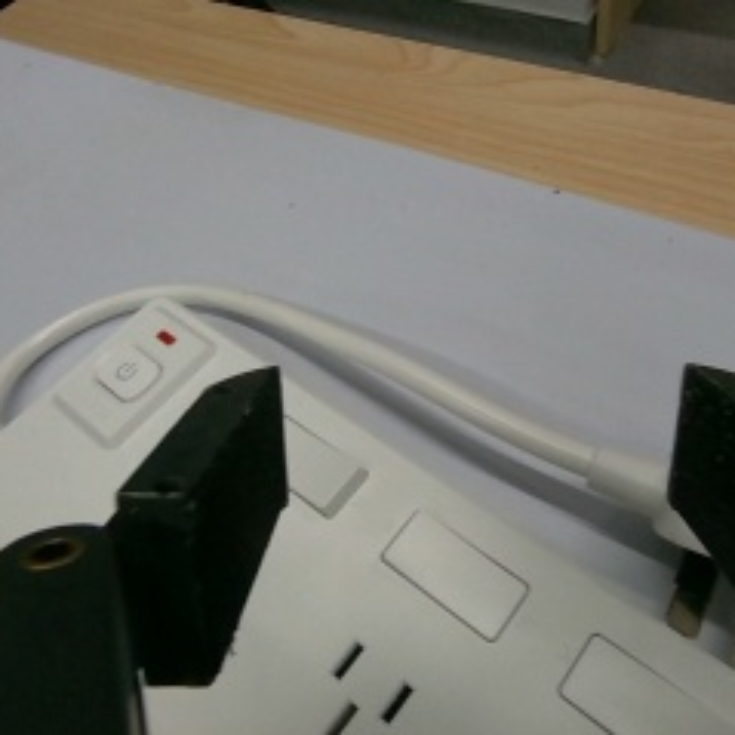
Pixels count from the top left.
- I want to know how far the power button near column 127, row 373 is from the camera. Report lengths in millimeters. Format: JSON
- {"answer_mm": 178}
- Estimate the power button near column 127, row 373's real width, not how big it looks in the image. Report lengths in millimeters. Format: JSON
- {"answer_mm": 13}
